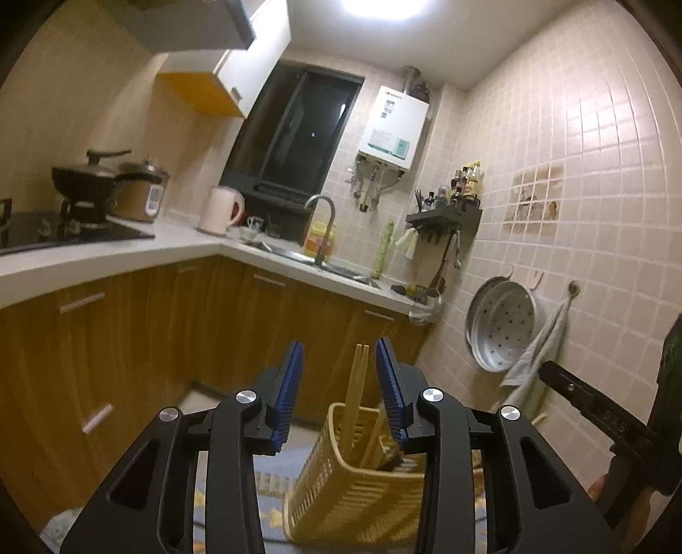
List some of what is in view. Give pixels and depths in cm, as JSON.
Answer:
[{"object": "yellow utensil basket", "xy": [341, 494], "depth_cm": 13.6}]

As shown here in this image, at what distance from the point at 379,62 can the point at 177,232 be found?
5.943 feet

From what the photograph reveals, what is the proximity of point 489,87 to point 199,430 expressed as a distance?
72.58 inches

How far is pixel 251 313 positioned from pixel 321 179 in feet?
3.30

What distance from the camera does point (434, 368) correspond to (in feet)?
3.40

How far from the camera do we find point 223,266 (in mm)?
1089

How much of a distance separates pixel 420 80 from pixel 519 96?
0.99 m

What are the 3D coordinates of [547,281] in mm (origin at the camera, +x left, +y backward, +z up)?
(-576, -564, 4)

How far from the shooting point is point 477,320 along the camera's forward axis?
30.30 inches

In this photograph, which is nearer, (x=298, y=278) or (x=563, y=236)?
(x=563, y=236)

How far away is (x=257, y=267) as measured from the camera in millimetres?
1101

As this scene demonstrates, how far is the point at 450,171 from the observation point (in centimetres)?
145.8

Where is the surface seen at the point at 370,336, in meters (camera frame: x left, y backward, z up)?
(-0.133, -1.186, -0.248)

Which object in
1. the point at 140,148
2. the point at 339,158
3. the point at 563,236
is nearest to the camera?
the point at 563,236

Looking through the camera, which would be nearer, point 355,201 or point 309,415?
point 309,415

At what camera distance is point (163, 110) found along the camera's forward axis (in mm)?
890

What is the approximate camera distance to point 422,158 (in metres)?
1.53

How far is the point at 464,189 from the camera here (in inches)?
42.29
